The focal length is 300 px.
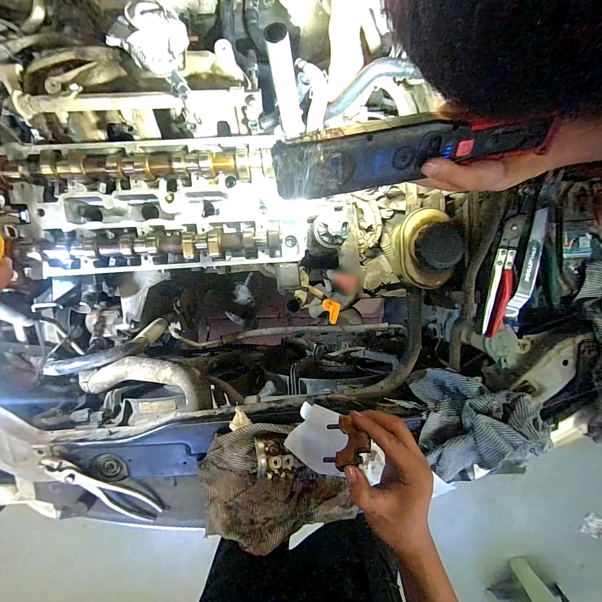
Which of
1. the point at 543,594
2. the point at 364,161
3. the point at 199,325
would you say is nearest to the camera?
the point at 364,161

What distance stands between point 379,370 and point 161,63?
2.164ft

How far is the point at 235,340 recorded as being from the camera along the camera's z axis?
32.71 inches

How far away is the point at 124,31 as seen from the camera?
43.5 centimetres

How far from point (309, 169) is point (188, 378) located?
390 mm

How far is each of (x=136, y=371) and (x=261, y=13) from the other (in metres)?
0.752

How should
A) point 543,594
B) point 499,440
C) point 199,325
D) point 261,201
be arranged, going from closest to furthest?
point 499,440 < point 261,201 < point 199,325 < point 543,594

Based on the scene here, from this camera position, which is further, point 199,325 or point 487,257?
point 199,325

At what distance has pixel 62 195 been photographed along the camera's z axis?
457 millimetres

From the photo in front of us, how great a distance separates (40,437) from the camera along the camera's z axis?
474 millimetres

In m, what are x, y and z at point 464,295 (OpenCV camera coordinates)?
(0.241, -0.008, 0.448)

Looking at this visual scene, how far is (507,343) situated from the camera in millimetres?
462

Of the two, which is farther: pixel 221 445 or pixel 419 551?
pixel 221 445

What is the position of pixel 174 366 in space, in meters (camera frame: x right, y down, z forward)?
(-0.220, 0.115, 0.527)

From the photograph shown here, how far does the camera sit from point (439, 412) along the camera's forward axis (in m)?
0.471

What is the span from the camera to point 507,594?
49.51 inches

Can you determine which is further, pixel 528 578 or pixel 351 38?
pixel 528 578

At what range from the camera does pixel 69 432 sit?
48.9 cm

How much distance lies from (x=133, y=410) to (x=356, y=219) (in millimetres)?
583

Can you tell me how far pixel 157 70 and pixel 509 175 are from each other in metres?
0.518

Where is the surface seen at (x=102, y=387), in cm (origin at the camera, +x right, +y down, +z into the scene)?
(-36.6, 16.0, 55.7)

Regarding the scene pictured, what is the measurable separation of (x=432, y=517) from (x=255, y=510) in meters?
1.401

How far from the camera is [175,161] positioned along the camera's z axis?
440 mm
